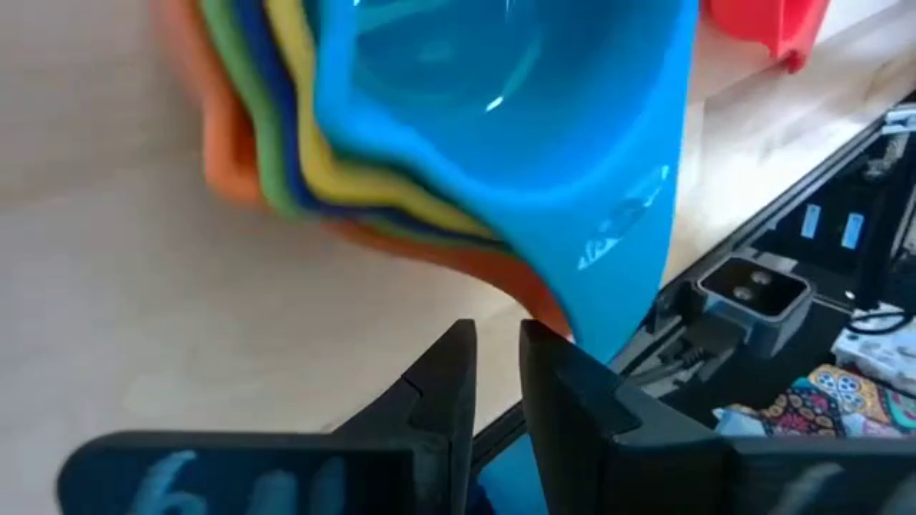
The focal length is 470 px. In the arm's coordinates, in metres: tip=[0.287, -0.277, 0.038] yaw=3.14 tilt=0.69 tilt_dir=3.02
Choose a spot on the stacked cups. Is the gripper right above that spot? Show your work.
Stacked cups: pixel (473, 143)
Spot straight below the gripper: (400, 276)
Offset right in the picture ≈ -0.013 m (as if seen from straight overhead; perspective puts the point's pixel right of the landing spot)
Offset up in the picture ≈ 0.048 m
Picture right, in the arm's axes = (cos(yaw), sin(yaw)) = (cos(3.14), sin(3.14)) = (-1.000, 0.002)
Picture up, in the arm's axes = (-sin(yaw), cos(yaw)) = (-0.002, -1.000)
Move = offset right · picture right + offset up · picture up = -0.013 · (-1.000, 0.002) + 0.048 · (-0.002, -1.000) = (0.013, -0.048) m
New position = tip + move = (0.287, -0.277) + (0.013, -0.048) = (0.300, -0.325) m
Length of the move = √(0.013² + (-0.048)²) = 0.050 m
Lined up (within 0.02 m)? 0.050 ≥ 0.02, so no
